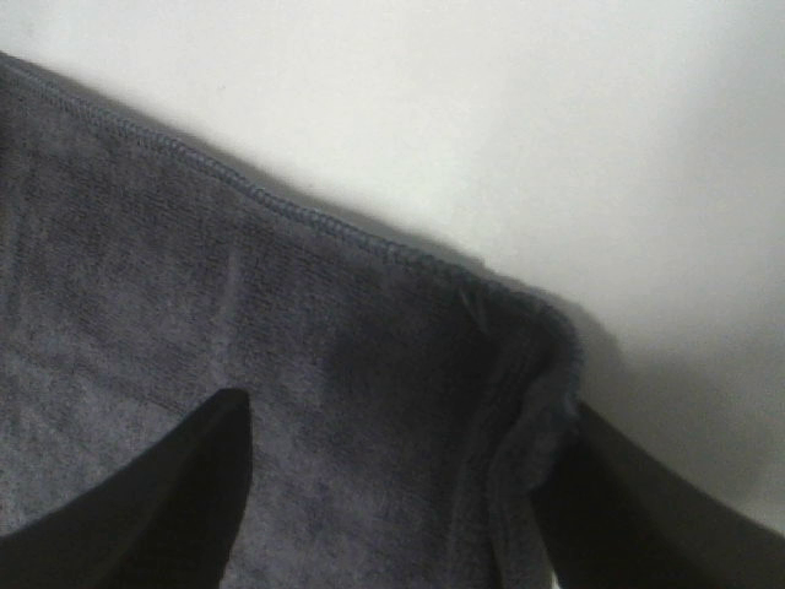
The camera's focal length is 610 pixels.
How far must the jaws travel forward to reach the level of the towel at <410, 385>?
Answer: 0.012 meters
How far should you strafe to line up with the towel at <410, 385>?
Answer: 0.004 meters to the right
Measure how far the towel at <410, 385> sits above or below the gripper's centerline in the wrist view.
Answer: 0.003 meters up
